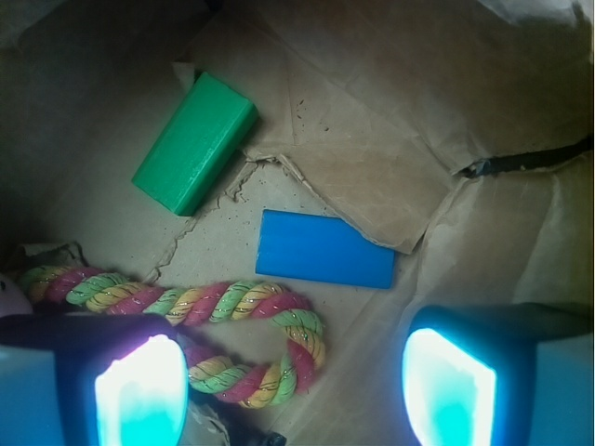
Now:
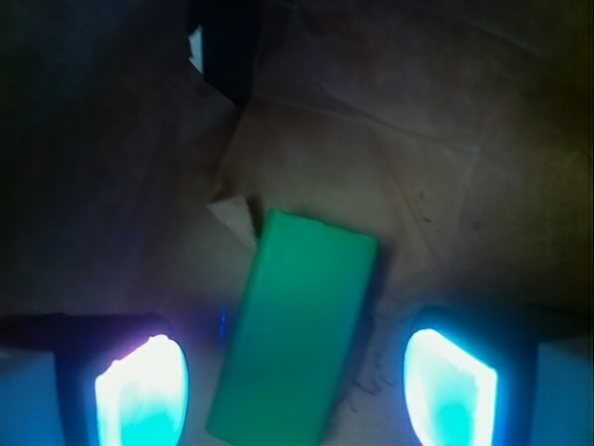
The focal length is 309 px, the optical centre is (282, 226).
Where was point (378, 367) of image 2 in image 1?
[241, 188]
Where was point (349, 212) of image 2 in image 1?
[256, 98]
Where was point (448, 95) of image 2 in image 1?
[335, 45]
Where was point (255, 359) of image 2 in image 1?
[169, 149]
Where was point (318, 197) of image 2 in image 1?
[241, 84]
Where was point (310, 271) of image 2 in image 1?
[215, 111]
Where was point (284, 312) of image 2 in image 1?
[193, 129]
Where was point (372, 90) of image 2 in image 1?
[293, 28]
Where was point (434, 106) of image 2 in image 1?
[326, 50]
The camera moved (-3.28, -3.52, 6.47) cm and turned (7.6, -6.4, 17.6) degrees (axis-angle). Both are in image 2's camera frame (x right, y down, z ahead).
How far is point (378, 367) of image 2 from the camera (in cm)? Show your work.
Same point in image 1: (241, 188)
Lens distortion: small
Without the rotation = (241, 188) rotated by (-7.6, 6.4, -17.6) degrees = (272, 237)
Disparity in y = 237 − 367 = -130 px
Pixels from centre = 237 − 226 = 11 px
Depth = (focal length × move down − pixels from centre × move ahead) ÷ disparity = (309 × (-3.52) − 11 × 6.47) ÷ (-130) = (-1087.68 − 71.17) ÷ (-130) = -1158.85 ÷ (-130) = 8.9 cm
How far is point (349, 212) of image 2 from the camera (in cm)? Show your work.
Same point in image 1: (256, 98)
Lens distortion: small
Without the rotation = (256, 98) rotated by (-7.6, 6.4, -17.6) degrees = (261, 152)
Disparity in x = 261 − 349 = -88 px
Pixels from centre = 261 − 282 = -21 px
Depth = (focal length × move right − pixels from centre × move ahead) ÷ disparity = (309 × (-3.28) − (-21) × 6.47) ÷ (-88) = (-1013.52 − (-135.87)) ÷ (-88) = -877.65 ÷ (-88) = 10.0 cm
